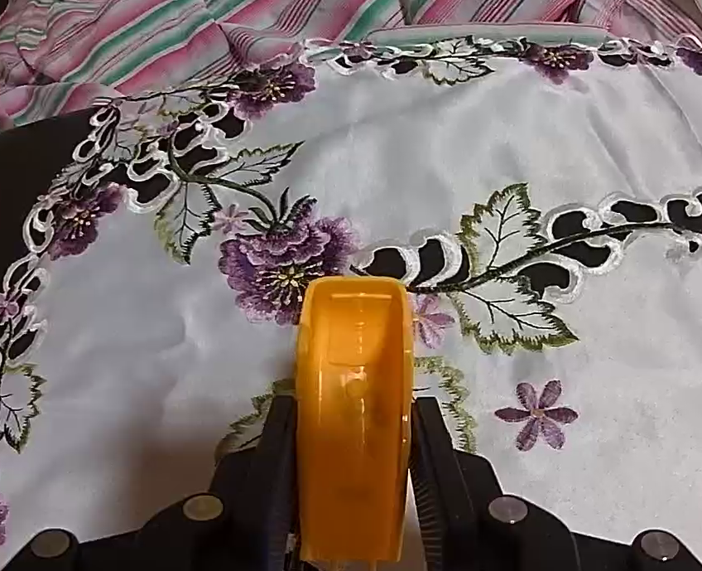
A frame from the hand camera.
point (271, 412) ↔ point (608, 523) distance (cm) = 12
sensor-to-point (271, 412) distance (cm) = 11
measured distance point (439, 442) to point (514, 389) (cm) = 9
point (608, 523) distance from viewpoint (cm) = 14
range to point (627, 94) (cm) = 27
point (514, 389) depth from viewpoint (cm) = 18
